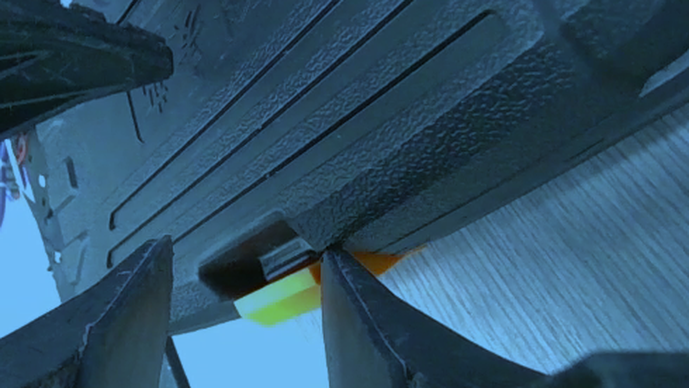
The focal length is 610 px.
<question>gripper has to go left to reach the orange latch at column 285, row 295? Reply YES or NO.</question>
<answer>NO</answer>
